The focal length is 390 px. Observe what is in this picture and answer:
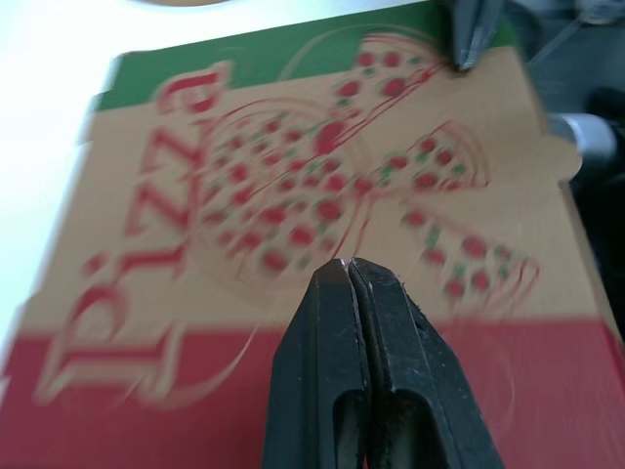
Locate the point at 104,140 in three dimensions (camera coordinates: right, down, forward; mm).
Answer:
(-112, -51, 205)

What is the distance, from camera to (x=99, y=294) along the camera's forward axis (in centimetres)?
16.1

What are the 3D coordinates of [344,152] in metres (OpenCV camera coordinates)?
(0.013, -0.036, 0.168)

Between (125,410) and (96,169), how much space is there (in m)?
0.12

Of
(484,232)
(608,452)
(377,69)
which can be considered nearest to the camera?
(608,452)

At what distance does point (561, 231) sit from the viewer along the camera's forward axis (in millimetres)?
128

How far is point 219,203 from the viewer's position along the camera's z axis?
172 mm

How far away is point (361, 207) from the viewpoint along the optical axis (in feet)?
0.50

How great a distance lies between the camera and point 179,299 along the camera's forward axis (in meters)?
0.15

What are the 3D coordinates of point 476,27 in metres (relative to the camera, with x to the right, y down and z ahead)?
(0.068, -0.087, 0.159)

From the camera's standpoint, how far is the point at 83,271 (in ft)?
0.55

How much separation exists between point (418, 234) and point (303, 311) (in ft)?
0.26

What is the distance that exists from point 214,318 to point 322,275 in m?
0.08

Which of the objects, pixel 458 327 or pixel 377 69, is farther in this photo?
pixel 377 69

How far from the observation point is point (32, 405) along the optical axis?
0.14 metres

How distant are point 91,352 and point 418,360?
0.449 ft

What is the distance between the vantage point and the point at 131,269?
164 mm

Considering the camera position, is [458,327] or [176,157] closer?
[458,327]

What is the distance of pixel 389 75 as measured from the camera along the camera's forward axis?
18.0cm

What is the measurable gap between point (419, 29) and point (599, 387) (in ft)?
0.55

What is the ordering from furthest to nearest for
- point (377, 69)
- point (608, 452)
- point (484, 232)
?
point (377, 69) > point (484, 232) > point (608, 452)

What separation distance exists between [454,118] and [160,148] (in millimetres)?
141

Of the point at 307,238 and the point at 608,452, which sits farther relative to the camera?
the point at 307,238
